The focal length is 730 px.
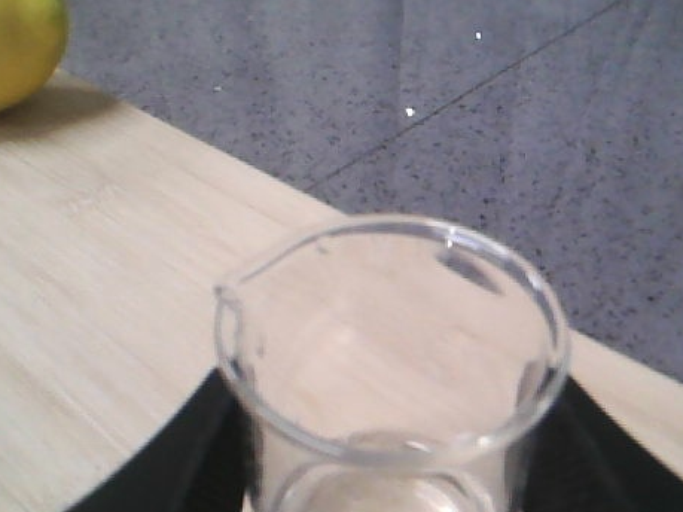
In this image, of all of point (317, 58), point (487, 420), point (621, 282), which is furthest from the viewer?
point (317, 58)

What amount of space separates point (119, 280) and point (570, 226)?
14.4 cm

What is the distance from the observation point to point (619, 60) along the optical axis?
353 mm

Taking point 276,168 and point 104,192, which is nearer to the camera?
point 104,192

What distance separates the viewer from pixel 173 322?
188mm

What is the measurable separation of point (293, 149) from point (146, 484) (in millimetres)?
218

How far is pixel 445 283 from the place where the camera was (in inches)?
4.42

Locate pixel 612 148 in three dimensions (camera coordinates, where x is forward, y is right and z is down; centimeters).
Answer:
(28.4, 10.8, -4.3)

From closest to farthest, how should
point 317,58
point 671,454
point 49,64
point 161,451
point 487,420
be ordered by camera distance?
point 161,451 → point 487,420 → point 671,454 → point 49,64 → point 317,58

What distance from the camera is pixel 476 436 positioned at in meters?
0.105

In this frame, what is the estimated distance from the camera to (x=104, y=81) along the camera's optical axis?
34.8 cm

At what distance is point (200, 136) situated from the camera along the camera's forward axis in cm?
30.3

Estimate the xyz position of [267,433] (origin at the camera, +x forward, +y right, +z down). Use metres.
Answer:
(0.095, -0.009, 0.023)

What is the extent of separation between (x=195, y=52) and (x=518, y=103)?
16.7 cm

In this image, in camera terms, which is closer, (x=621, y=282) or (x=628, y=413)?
(x=628, y=413)

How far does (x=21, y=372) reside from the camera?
177 mm

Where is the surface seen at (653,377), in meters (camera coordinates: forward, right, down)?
(0.162, 0.071, 0.027)

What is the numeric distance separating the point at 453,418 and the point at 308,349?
2.9 cm

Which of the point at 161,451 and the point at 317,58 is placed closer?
the point at 161,451

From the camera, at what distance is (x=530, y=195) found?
258mm

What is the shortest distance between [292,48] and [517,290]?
0.975 feet

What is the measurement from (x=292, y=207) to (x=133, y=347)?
68 millimetres

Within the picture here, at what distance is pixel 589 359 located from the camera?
168mm
